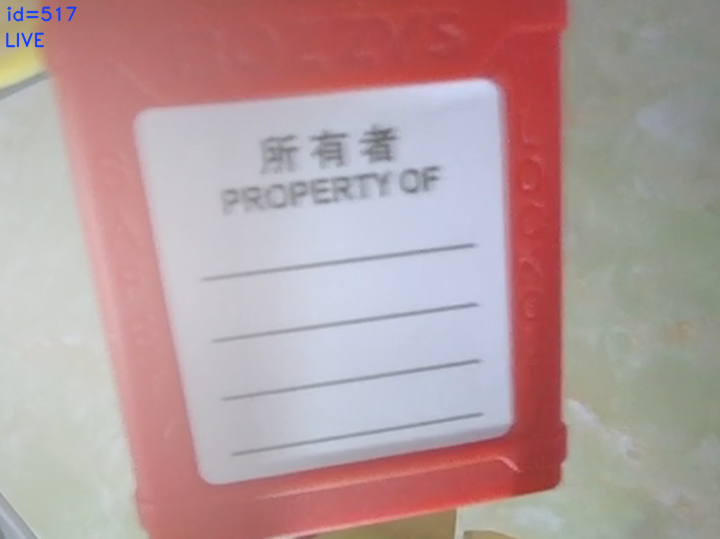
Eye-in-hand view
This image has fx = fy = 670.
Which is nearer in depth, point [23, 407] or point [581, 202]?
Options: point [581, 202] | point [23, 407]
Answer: point [581, 202]
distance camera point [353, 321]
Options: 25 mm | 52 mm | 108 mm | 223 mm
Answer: 52 mm
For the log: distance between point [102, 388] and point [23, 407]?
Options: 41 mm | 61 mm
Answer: 61 mm
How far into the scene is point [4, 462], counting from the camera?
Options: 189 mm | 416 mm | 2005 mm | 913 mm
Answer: 416 mm
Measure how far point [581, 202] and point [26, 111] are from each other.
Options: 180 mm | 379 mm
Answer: 379 mm
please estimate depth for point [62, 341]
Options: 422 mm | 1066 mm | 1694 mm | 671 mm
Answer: 422 mm
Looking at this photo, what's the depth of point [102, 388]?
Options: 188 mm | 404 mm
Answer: 404 mm
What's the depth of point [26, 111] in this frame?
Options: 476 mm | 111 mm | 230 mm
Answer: 476 mm
